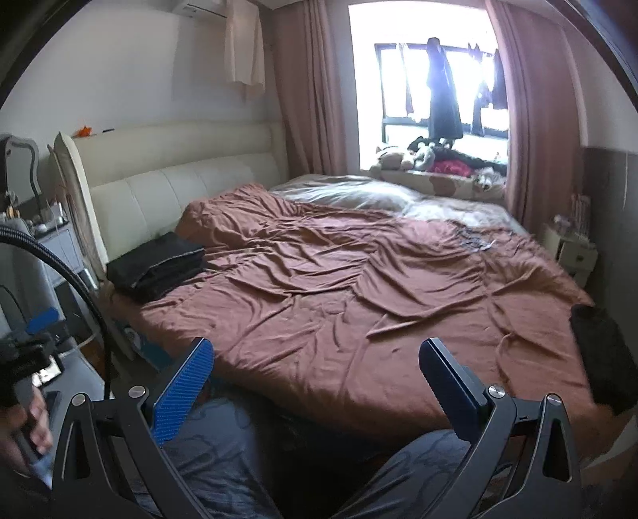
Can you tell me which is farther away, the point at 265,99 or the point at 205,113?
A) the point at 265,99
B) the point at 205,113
A
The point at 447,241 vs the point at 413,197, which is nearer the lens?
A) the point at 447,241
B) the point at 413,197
A
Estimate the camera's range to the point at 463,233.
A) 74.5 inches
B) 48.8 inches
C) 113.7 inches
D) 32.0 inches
D
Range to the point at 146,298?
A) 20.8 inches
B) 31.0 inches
A
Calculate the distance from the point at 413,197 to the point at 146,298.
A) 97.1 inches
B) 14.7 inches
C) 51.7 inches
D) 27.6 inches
C
